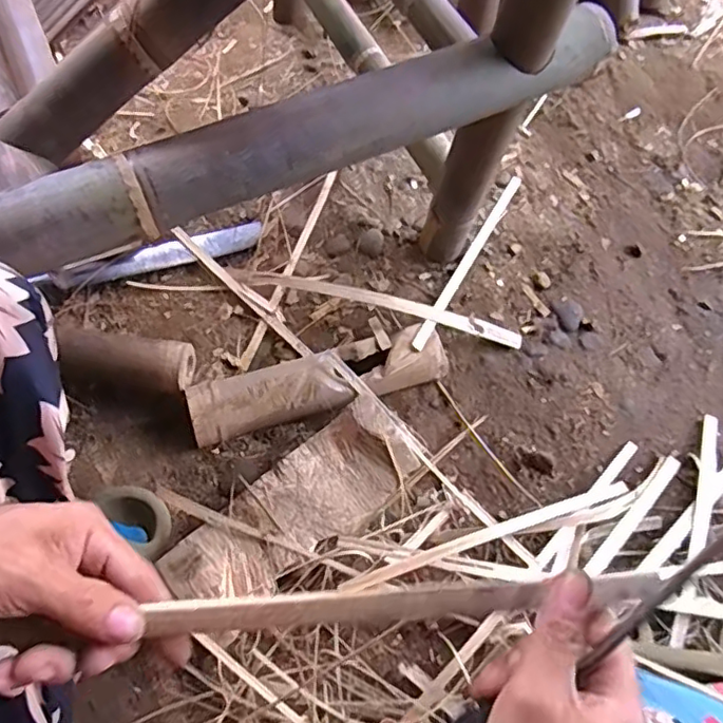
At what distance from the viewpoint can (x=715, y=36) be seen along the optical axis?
1.11m

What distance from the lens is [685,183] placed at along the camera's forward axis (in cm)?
98.0

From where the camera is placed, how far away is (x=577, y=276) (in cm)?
89.1

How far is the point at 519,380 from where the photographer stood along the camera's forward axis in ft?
2.69

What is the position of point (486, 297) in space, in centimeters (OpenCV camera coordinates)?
(16.4, -9.0, 85.5)

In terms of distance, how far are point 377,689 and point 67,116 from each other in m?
0.61

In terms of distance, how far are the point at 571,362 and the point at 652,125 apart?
46.6 cm

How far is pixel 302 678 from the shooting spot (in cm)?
65.1

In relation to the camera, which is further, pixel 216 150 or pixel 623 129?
pixel 623 129

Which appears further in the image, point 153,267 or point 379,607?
point 153,267

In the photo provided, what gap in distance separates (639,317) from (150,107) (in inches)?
30.69

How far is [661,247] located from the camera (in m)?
0.93

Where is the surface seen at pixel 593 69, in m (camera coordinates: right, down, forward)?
(0.219, -0.281, 0.598)

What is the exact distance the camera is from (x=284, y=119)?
0.49 metres

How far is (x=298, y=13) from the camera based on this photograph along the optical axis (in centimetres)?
100.1

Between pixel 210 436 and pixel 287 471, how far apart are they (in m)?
0.10

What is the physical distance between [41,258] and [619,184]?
2.746 ft

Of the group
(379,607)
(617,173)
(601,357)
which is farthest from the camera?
(617,173)

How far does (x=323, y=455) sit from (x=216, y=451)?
133 mm

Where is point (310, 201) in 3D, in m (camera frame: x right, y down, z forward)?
(-0.075, -0.231, 0.867)

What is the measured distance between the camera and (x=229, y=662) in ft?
2.10

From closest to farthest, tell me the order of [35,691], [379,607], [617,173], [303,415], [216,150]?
[379,607] < [35,691] < [216,150] < [303,415] < [617,173]

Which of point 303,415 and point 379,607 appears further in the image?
point 303,415
